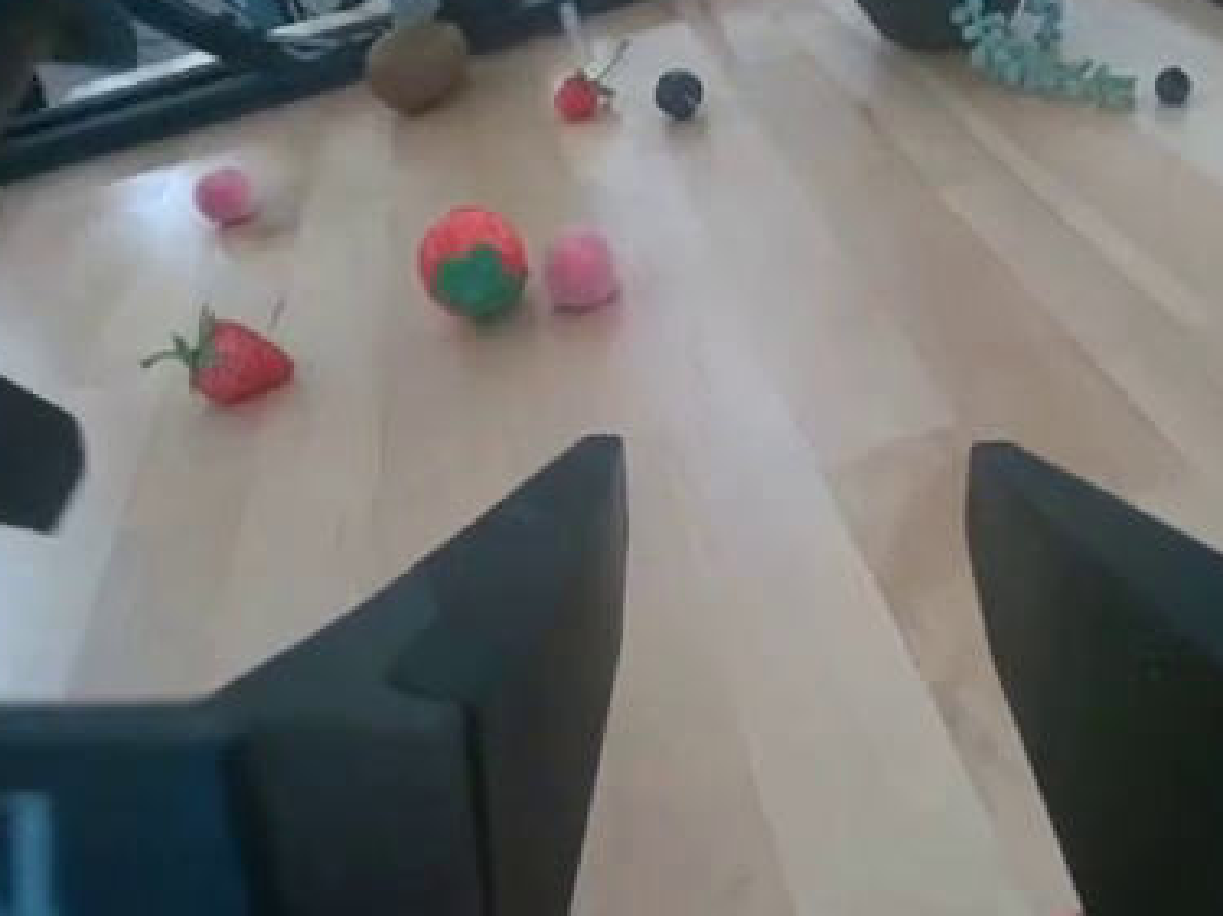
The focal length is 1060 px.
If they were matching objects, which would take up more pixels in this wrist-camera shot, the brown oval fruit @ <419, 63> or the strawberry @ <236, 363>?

the strawberry

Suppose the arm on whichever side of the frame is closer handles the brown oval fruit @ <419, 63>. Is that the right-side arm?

no

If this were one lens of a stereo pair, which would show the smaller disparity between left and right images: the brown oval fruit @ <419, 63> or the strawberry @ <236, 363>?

the brown oval fruit

